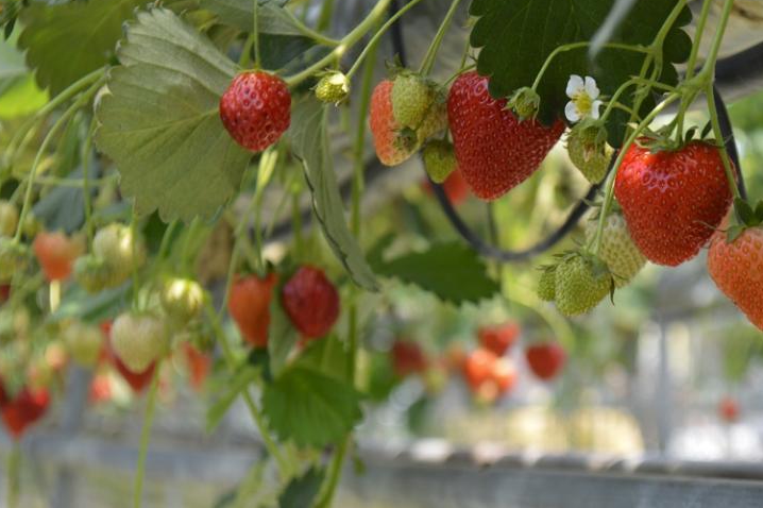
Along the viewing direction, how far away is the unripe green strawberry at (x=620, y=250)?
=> 61.4 cm
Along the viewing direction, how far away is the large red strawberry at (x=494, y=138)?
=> 63.1 cm
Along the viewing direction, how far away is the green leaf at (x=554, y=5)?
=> 61.7 cm
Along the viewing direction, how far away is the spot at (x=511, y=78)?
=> 61.8 cm
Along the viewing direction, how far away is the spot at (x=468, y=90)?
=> 64.1 cm
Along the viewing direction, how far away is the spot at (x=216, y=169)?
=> 67.9 cm
